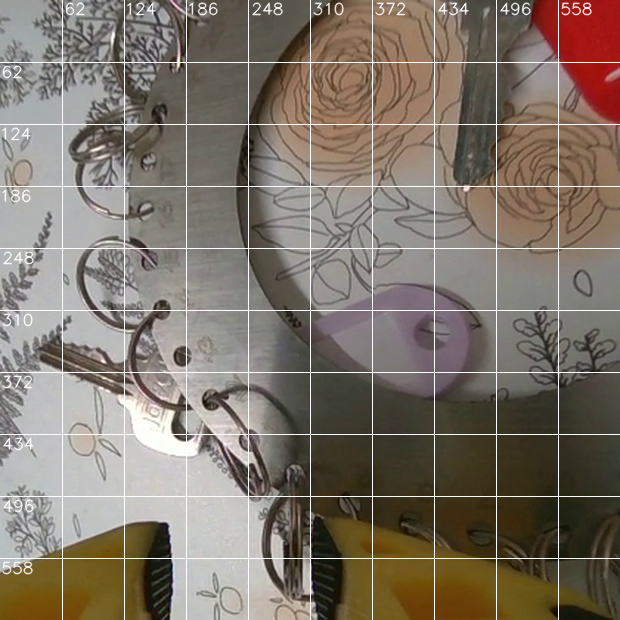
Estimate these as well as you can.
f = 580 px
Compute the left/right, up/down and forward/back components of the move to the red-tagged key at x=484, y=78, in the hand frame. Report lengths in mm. That's 46 mm right, 69 mm up and 47 mm forward.
